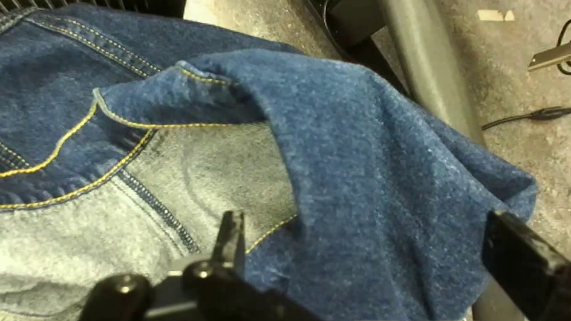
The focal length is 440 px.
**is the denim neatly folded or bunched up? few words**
bunched up, not neatly folded

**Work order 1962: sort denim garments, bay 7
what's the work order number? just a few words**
work order 1962

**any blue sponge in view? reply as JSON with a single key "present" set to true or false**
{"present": false}

**What's the depth of the point at (440,150) in this frame? Give it in cm.**
approximately 18.7 centimeters

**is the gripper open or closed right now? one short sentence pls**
The gripper is open.

**Depth of the blue denim jacket @ (347,148) from the viewer? Give it in cm.**
approximately 16.4 centimeters

